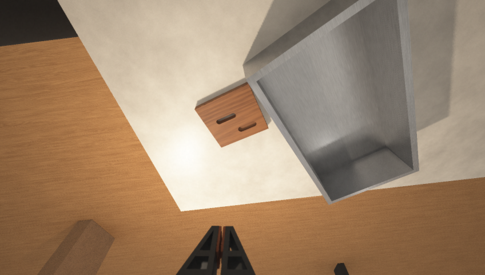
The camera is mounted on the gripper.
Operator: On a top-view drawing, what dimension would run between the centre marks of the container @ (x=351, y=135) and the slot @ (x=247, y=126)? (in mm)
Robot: 149
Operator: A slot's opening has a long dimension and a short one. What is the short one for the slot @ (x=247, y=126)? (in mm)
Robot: 11
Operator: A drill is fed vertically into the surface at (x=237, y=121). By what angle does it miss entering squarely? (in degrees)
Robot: 0
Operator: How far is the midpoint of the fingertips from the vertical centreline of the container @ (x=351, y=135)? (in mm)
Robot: 180
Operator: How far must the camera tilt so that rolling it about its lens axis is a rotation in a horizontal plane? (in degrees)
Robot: 35
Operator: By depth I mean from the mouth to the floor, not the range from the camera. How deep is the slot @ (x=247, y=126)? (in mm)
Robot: 5
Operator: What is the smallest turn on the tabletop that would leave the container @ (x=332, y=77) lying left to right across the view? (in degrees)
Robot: 56
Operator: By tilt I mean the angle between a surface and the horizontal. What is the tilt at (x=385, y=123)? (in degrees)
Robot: 90
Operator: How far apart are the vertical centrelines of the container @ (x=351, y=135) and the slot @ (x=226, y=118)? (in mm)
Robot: 184
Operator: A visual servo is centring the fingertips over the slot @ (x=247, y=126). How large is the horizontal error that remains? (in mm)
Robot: 57
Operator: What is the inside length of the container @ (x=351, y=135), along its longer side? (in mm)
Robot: 292
